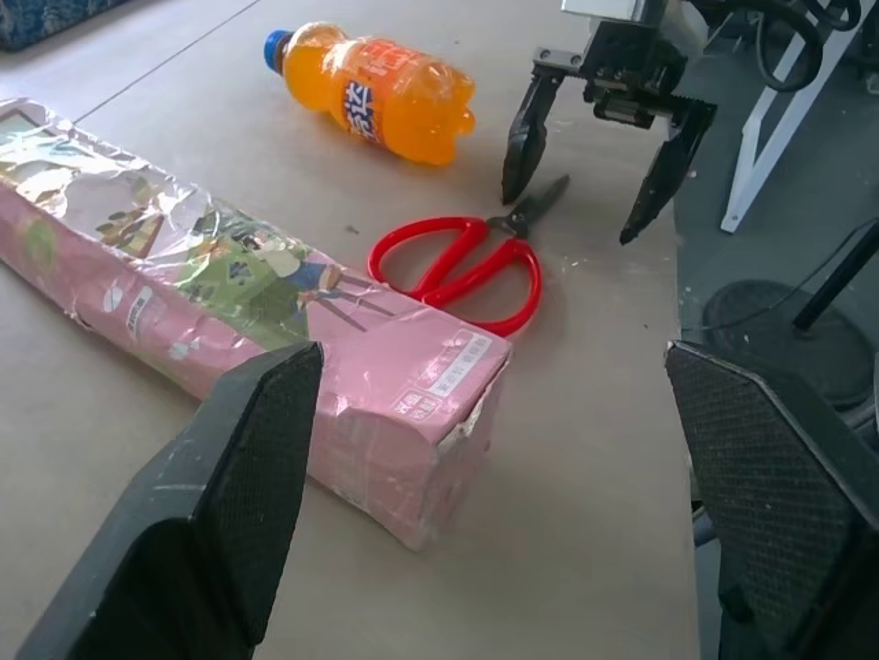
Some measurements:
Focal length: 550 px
Q: For my depth test, please say which of the scissors at pixel (434, 292) and the bottle at pixel (389, 92) is the farther object.
A: bottle
Q: How much jaw opening does the bottle at pixel (389, 92) require? Measure in meters. Leave out the unit.
A: 0.057
Q: How far off is the bottle at pixel (389, 92) from the scissors at pixel (434, 292)? Measure in meters. Leave out the unit.
A: 0.130
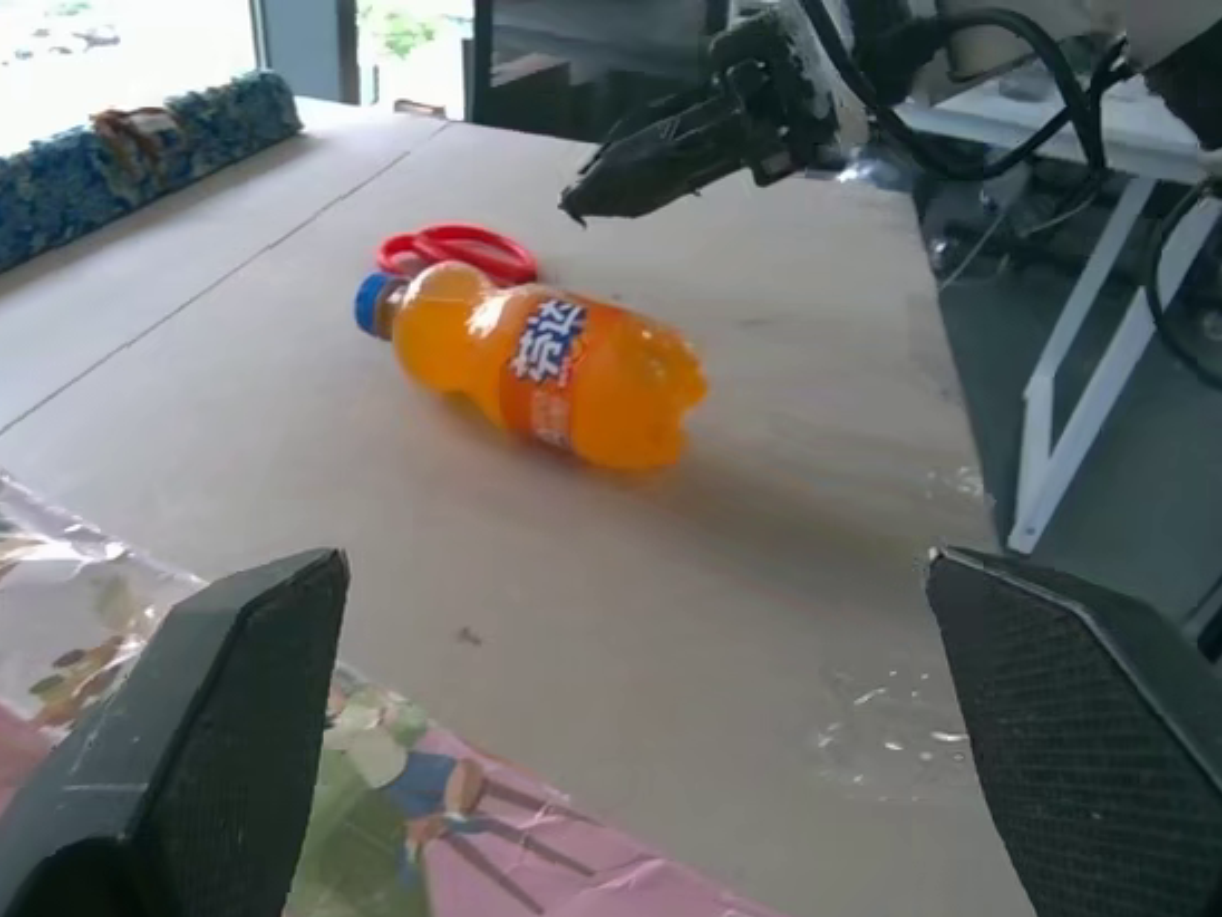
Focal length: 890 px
Q: For my depth test, please say which of the bottle at pixel (583, 378) and the scissors at pixel (469, 244) is the farther object.
A: scissors
Q: How far off is the scissors at pixel (469, 244) from the bottle at pixel (583, 378)? Measure in meters. Leave out the unit.
A: 0.218
